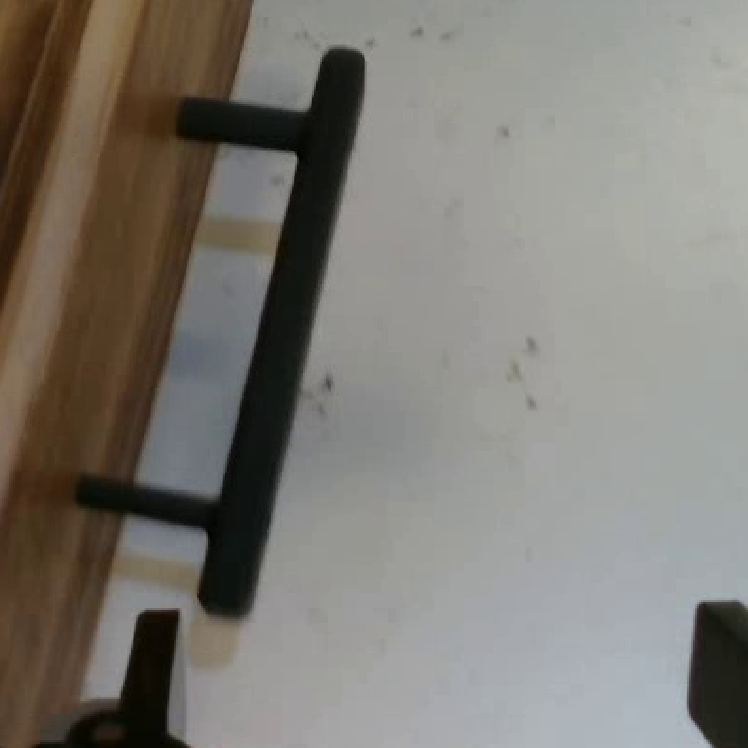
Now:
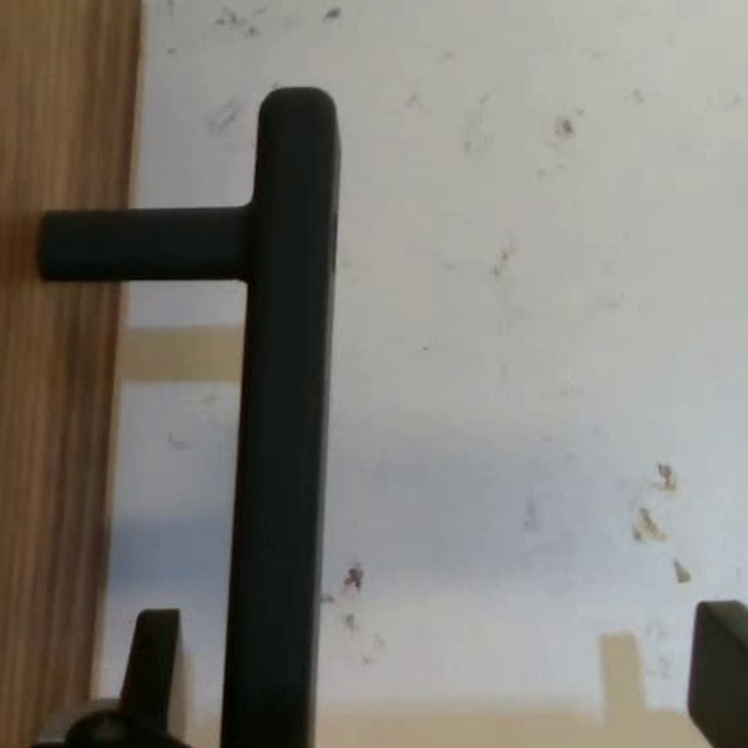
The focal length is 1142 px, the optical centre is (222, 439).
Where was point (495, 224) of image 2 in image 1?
[451, 184]
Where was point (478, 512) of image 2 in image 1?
[409, 352]
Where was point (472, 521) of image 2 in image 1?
[405, 357]
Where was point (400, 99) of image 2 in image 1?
[405, 101]
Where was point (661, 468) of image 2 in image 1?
[527, 340]
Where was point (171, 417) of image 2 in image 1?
[222, 271]
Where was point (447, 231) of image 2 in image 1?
[421, 184]
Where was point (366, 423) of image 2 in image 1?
[348, 291]
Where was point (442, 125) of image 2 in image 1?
[429, 121]
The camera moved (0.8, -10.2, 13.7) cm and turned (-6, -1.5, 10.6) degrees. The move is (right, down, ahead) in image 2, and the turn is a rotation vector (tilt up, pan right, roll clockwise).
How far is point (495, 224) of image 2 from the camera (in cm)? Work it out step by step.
In image 1: (451, 184)
Lens distortion: small
Without the rotation = (451, 184) rotated by (6, 1.5, -10.6) degrees = (426, 11)
Disparity in y = 11 - 224 = -213 px
Pixels from centre = 11 - 439 = -428 px
Depth = (focal length * move down - pixels from centre * move ahead) / disparity = (1142 * (-10.2) - (-428) * 13.7) / (-213) = (-11648.4 - (-5863.6)) / (-213) = -5784.8 / (-213) = 27.2 cm
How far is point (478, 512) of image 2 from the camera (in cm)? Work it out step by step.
In image 1: (409, 352)
Lens distortion: small
Without the rotation = (409, 352) rotated by (6, 1.5, -10.6) degrees = (412, 194)
Disparity in y = 194 - 512 = -318 px
Pixels from centre = 194 - 439 = -245 px
Depth = (focal length * move down - pixels from centre * move ahead) / disparity = (1142 * (-10.2) - (-245) * 13.7) / (-318) = (-11648.4 - (-3356.5)) / (-318) = -8291.9 / (-318) = 26.1 cm
